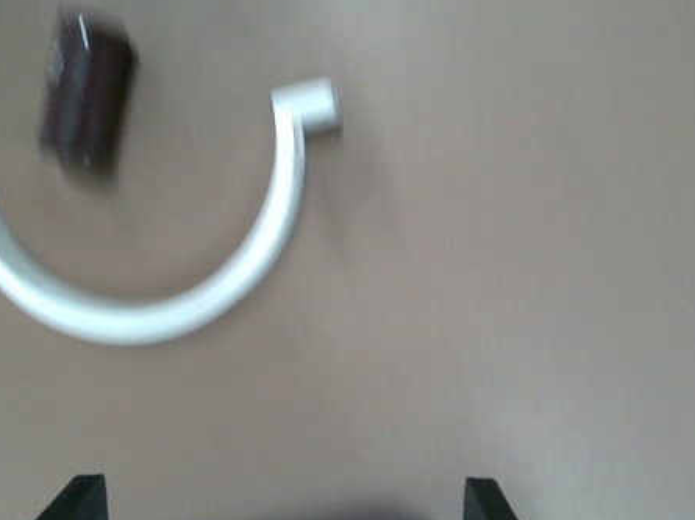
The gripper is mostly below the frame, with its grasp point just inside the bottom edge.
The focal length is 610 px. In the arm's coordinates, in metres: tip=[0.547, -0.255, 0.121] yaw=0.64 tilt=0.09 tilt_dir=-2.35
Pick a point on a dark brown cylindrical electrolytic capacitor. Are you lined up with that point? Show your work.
Dark brown cylindrical electrolytic capacitor: at (91, 64)
Going straight down, the gripper lands at: (325, 384)
Gap right in the picture ≈ -0.096 m
Gap up in the picture ≈ 0.147 m
Picture right, in the arm's axes = (cos(yaw), sin(yaw)) = (cos(0.64), sin(0.64)) = (0.802, 0.597)
Picture up, in the arm's axes = (-sin(yaw), cos(yaw)) = (-0.597, 0.802)
Move = gap right × picture right + gap up × picture up = -0.096 × (0.802, 0.597) + 0.147 × (-0.597, 0.802) = (-0.165, 0.061) m
New position = tip + move = (0.547, -0.255) + (-0.165, 0.061) = (0.382, -0.194) m
Distance to move = √((-0.165)² + 0.061²) = 0.176 m
Lined up (within 0.02 m)? 0.176 ≥ 0.02, so no
